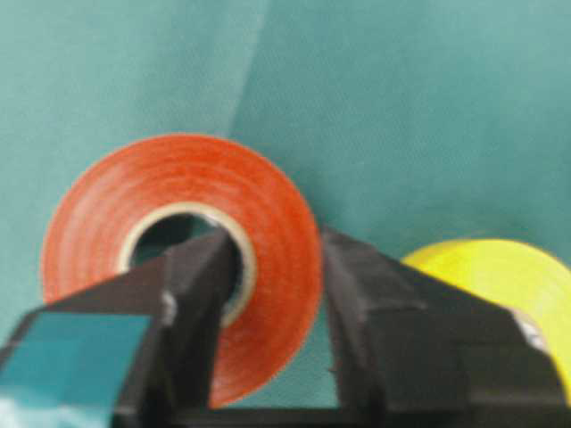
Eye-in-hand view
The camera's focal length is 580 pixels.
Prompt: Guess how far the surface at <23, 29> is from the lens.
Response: about 0.170 m

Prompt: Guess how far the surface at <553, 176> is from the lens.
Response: about 0.197 m

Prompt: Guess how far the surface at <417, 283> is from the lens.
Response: about 0.104 m

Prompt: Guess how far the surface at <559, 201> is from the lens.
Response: about 0.197 m

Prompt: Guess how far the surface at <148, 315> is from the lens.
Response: about 0.089 m

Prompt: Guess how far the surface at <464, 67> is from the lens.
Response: about 0.194 m

